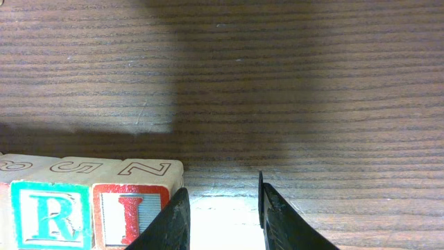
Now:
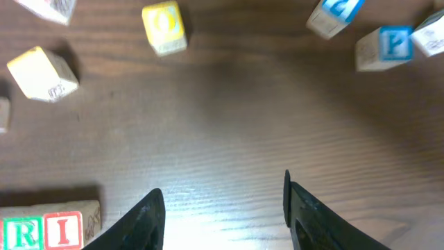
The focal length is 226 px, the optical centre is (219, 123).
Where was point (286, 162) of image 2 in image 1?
out of view
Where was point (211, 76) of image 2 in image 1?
out of view
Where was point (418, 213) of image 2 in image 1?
out of view
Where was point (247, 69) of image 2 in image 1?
out of view
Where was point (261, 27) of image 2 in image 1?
out of view
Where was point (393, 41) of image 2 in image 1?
out of view
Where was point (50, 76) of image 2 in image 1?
out of view
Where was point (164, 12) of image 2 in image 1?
out of view
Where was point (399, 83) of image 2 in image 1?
out of view
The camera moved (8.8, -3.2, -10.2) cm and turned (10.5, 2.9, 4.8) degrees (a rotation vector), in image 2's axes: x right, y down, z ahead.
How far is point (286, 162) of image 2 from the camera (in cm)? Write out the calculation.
Same point in image 1: out of view, so can't triangulate
Depth ≈ 21.8 cm
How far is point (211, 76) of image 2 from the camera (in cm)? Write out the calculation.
Same point in image 1: out of view, so can't triangulate
Depth ≈ 21.8 cm
